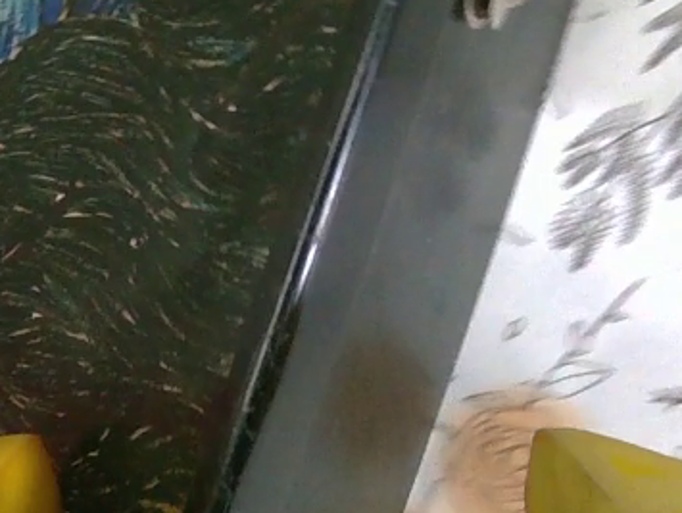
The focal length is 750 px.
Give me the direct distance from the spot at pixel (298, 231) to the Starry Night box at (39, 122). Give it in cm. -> About 4.5 centimetres.
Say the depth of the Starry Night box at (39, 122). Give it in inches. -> About 3.9 inches.
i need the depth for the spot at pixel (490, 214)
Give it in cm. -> About 14.7 centimetres.
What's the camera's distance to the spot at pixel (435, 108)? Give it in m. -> About 0.098 metres.
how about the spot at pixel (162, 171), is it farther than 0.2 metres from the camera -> Nope.
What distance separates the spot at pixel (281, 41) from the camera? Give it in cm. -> About 8.2 centimetres.
